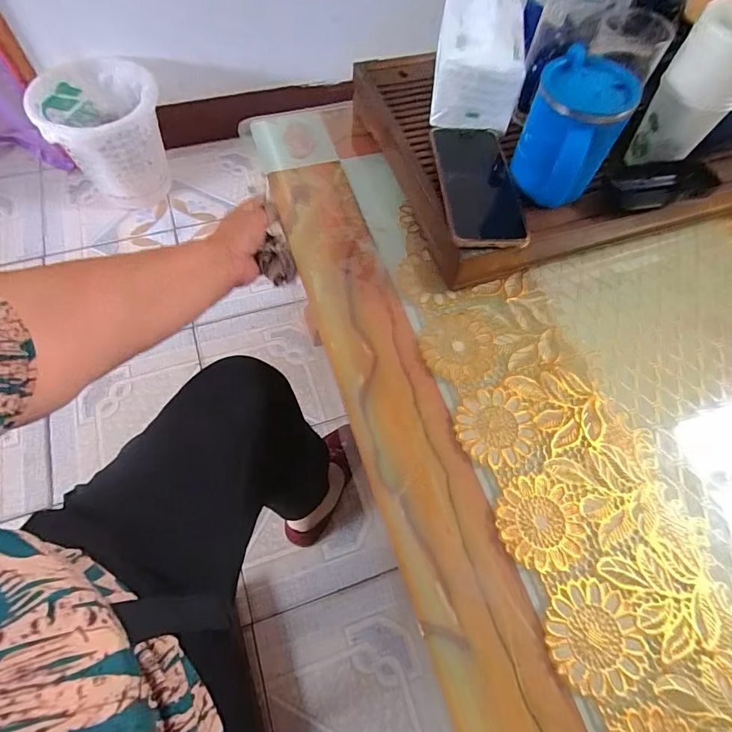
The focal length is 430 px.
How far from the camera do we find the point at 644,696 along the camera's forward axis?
32.2 cm

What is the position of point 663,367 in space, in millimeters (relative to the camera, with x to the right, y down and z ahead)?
(311, 1, 451)

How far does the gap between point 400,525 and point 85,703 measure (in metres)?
0.243

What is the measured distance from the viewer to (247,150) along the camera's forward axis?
1217mm

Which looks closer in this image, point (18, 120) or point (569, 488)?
point (569, 488)

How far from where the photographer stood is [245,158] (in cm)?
122.1

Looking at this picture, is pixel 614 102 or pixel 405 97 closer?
pixel 614 102

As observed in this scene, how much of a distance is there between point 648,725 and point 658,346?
13.22 inches

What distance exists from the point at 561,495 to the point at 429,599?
0.147 m

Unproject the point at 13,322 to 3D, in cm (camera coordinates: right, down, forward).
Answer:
(-21.4, -2.7, 26.2)

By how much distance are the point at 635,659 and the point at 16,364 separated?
478 millimetres

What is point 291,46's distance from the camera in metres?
1.046

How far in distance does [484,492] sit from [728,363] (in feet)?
1.011

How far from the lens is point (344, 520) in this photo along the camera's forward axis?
0.806 m

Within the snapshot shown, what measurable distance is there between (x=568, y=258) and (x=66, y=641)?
536mm

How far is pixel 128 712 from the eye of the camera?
192 mm

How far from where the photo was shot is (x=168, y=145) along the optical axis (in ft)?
3.876

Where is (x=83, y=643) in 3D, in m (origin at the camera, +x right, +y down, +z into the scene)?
(-0.126, 0.124, 0.193)

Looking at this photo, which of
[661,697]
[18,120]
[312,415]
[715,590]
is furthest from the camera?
[18,120]

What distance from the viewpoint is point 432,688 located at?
694 mm

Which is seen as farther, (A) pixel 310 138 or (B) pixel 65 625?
(A) pixel 310 138

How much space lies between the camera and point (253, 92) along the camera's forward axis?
3.715 ft

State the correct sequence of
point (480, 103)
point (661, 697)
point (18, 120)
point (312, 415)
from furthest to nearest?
point (18, 120) > point (312, 415) > point (480, 103) > point (661, 697)
